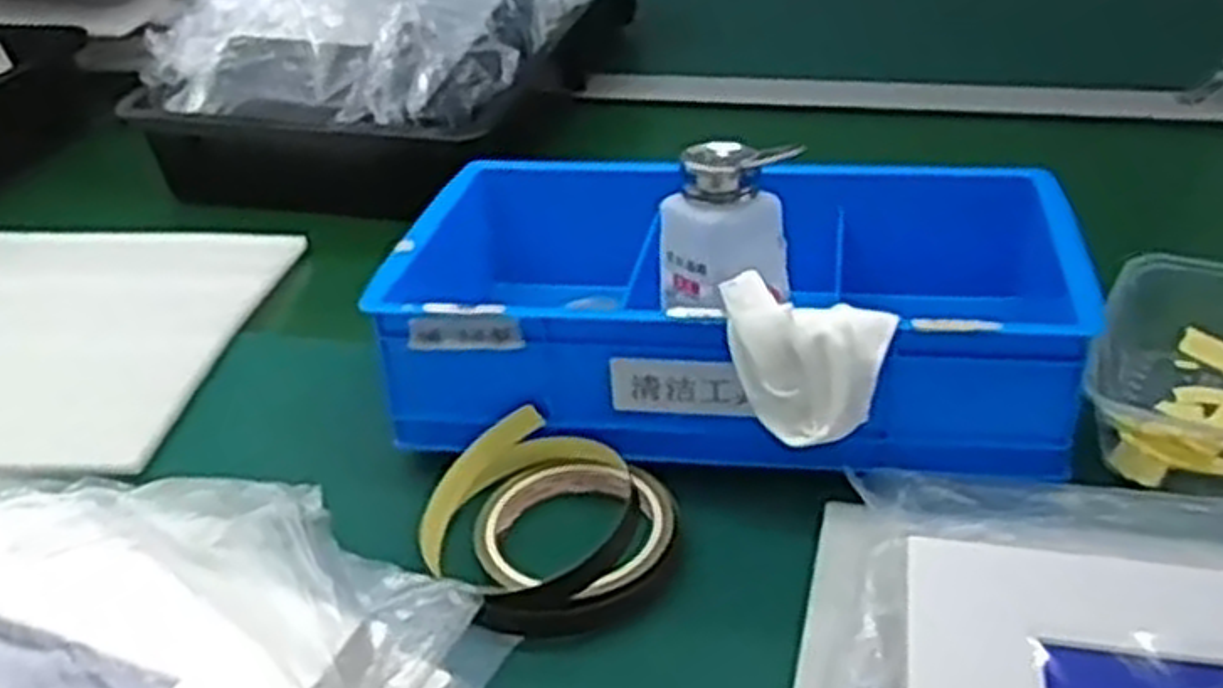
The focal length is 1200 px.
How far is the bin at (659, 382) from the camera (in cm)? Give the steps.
Edges: (361, 306), (1102, 325)
Real size ≈ 41.0 cm
Size in pixels = √((1102 − 361)² + (325 − 306)²) = 741 px
Distance = focal length × real size ÷ size in pixels = 1200 × 41.0 ÷ 741 = 66.4 cm
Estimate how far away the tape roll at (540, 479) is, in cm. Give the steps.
Edges: (448, 465), (655, 599)
Real size ≈ 11.5 cm
Size in pixels = √((655 − 448)² + (599 − 465)²) = 247 px
Distance = focal length × real size ÷ size in pixels = 1200 × 11.5 ÷ 247 = 55.9 cm
